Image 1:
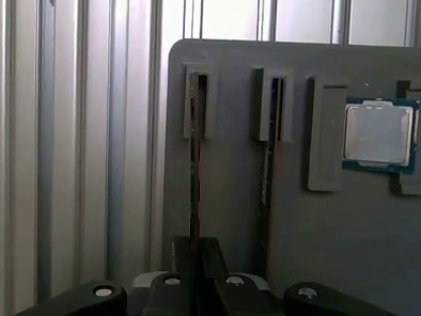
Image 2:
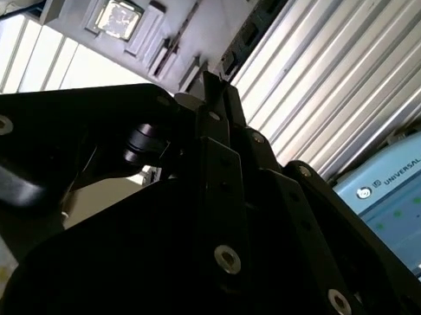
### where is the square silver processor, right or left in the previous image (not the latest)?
right

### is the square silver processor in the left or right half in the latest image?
left

